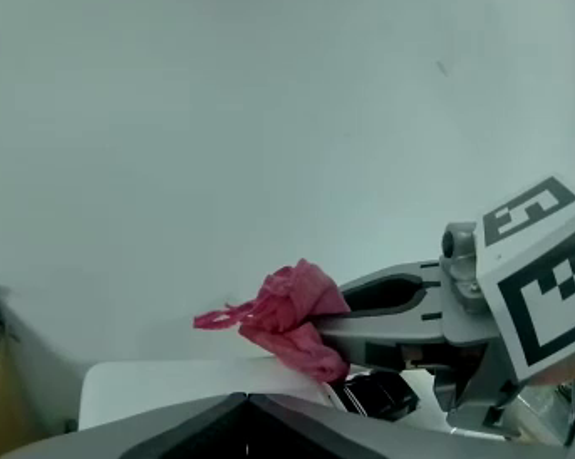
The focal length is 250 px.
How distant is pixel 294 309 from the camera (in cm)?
15.9

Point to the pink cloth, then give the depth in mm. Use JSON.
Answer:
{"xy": [284, 312], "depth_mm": 158}

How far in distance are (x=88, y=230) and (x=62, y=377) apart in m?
0.193

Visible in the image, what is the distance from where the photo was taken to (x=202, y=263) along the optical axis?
22.6cm

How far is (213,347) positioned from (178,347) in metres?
0.044

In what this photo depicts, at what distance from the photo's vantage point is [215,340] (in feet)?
0.880

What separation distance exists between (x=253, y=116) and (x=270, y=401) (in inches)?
7.89

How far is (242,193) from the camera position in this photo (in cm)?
22.2

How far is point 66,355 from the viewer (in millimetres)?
183

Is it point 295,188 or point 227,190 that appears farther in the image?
point 295,188

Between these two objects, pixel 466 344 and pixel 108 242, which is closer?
pixel 466 344

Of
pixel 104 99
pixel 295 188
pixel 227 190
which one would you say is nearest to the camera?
pixel 104 99

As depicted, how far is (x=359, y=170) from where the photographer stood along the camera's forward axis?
27.5 cm

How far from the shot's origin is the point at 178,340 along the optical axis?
0.244m

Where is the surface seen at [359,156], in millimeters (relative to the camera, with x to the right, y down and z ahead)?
(76, -77, 268)

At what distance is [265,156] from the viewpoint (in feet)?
0.723

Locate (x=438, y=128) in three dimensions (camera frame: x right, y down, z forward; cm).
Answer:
(19.8, -13.6, 31.3)

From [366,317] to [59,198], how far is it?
241 millimetres
